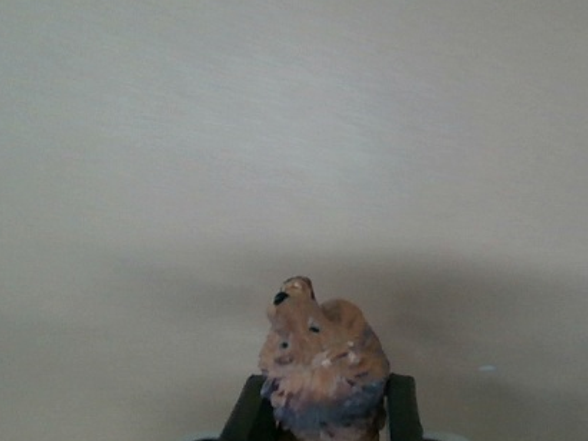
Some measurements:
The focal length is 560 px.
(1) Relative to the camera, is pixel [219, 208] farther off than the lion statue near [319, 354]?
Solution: yes
